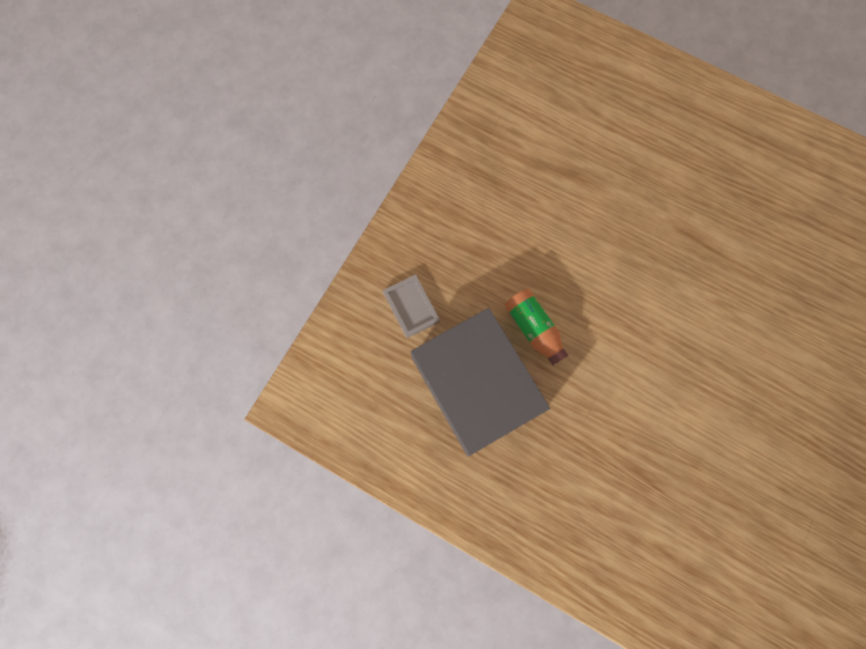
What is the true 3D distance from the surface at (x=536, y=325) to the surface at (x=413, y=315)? about 20 cm
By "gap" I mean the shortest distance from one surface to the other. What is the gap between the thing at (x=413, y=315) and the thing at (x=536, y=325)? about 11 cm
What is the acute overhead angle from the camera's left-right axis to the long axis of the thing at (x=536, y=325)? about 57°
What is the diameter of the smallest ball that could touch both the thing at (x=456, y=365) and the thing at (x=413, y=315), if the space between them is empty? about 3 cm
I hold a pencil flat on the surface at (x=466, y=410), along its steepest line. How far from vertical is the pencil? about 90°
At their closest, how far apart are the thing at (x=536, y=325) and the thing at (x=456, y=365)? about 3 cm
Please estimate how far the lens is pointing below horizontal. about 77°
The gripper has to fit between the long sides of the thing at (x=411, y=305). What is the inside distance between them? about 5 cm
